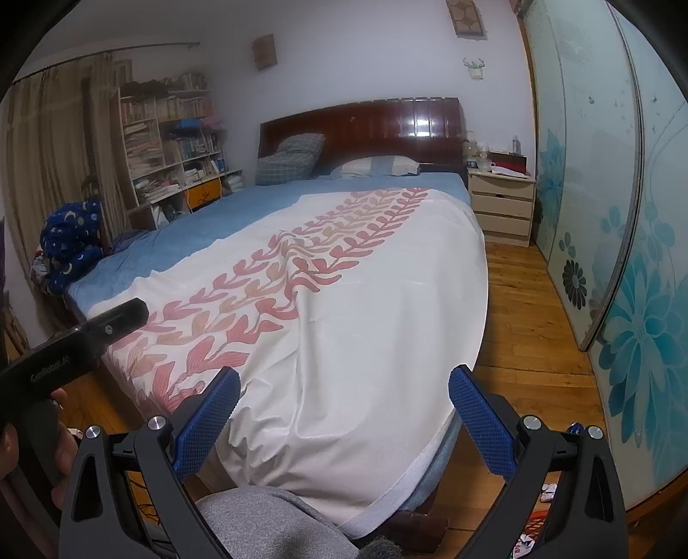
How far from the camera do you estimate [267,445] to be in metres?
0.19

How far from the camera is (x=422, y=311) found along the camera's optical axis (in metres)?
0.35

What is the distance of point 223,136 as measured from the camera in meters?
2.33

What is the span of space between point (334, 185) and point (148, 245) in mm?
1085

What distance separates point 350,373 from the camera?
26.2cm

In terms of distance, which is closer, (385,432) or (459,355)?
(385,432)

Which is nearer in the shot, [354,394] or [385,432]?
[385,432]

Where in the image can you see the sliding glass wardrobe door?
[645, 301]

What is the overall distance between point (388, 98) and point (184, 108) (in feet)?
6.34

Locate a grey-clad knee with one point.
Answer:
[274, 521]

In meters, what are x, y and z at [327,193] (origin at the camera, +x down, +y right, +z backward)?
(-0.491, -0.072, -1.219)

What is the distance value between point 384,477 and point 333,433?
5.9 centimetres

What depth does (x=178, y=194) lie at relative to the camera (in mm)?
1814

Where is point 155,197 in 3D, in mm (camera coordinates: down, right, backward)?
(-774, -1492, -1613)

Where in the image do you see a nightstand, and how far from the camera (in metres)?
(501, 207), 1.502 metres

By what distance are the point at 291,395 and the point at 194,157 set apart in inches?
106.14

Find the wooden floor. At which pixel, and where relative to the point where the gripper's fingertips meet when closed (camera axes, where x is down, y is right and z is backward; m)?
(528, 317), offset (0.073, 0.867, -0.878)

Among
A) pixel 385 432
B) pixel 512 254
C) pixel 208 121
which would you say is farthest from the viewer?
pixel 208 121

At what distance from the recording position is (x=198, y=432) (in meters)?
0.07

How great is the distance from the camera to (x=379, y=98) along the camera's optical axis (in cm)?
169.4

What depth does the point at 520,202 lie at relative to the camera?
142.6 cm
